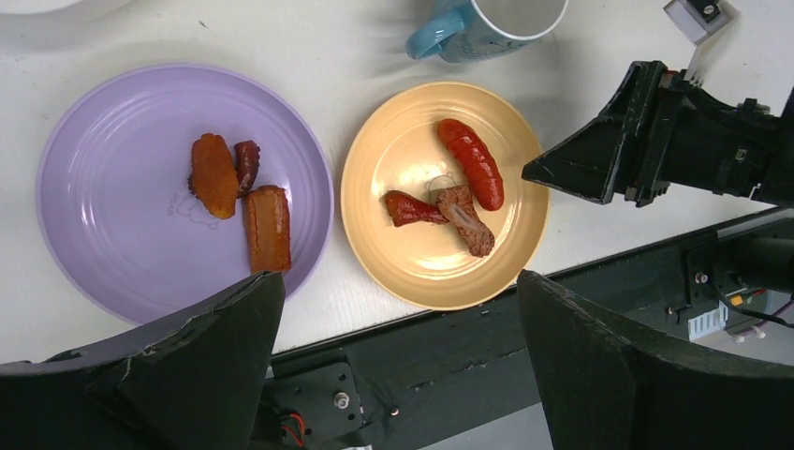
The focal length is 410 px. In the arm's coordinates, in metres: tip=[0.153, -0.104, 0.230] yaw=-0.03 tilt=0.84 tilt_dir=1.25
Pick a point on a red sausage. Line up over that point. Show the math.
Red sausage: at (462, 141)
Spot straight below the gripper: (330, 235)
Offset right in the picture ≈ 0.114 m
Offset up in the picture ≈ 0.079 m
Picture right, in the arm's axes = (cos(yaw), sin(yaw)) = (cos(-0.03), sin(-0.03)) = (1.000, -0.030)
Picture up, in the arm's axes = (-sin(yaw), cos(yaw)) = (0.030, 1.000)
Move = offset right × picture right + offset up × picture up = 0.114 × (1.000, -0.030) + 0.079 × (0.030, 1.000) = (0.116, 0.076) m
New position = tip + move = (0.153, -0.104) + (0.116, 0.076) = (0.269, -0.028) m
Distance to move = √(0.116² + 0.076²) = 0.139 m
Lined up before the move (within 0.02 m)? 0.139 ≥ 0.02, so no
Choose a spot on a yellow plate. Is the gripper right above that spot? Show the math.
Yellow plate: at (415, 257)
Spot straight below the gripper: (330, 235)
Offset right in the picture ≈ 0.080 m
Offset up in the picture ≈ -0.024 m
Picture right, in the arm's axes = (cos(yaw), sin(yaw)) = (cos(-0.03), sin(-0.03)) = (1.000, -0.030)
Picture up, in the arm's axes = (-sin(yaw), cos(yaw)) = (0.030, 1.000)
Move = offset right × picture right + offset up × picture up = 0.080 × (1.000, -0.030) + (-0.024) × (0.030, 1.000) = (0.079, -0.026) m
New position = tip + move = (0.153, -0.104) + (0.079, -0.026) = (0.232, -0.130) m
Distance to move = √(0.079² + (-0.026)²) = 0.083 m
Lined up (within 0.02 m)? 0.083 ≥ 0.02, so no
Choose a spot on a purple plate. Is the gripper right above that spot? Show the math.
Purple plate: at (147, 253)
Spot straight below the gripper: (330, 235)
Offset right in the picture ≈ -0.137 m
Offset up in the picture ≈ -0.013 m
Picture right, in the arm's axes = (cos(yaw), sin(yaw)) = (cos(-0.03), sin(-0.03)) = (1.000, -0.030)
Picture up, in the arm's axes = (-sin(yaw), cos(yaw)) = (0.030, 1.000)
Move = offset right × picture right + offset up × picture up = -0.137 × (1.000, -0.030) + (-0.013) × (0.030, 1.000) = (-0.137, -0.009) m
New position = tip + move = (0.153, -0.104) + (-0.137, -0.009) = (0.016, -0.113) m
Distance to move = √((-0.137)² + (-0.009)²) = 0.137 m
Lined up (within 0.02 m)? 0.137 ≥ 0.02, so no
